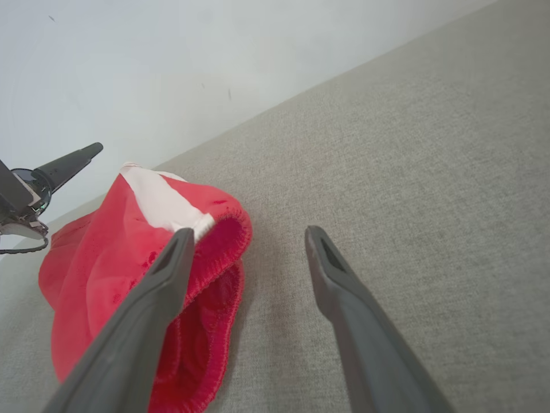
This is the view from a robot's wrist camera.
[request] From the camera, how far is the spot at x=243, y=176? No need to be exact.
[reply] 26 centimeters
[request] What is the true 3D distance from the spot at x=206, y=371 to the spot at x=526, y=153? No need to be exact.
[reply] 20 centimeters
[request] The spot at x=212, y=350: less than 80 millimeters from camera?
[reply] nope
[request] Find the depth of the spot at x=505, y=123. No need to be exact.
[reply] 17 centimeters
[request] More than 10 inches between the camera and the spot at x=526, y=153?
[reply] nope
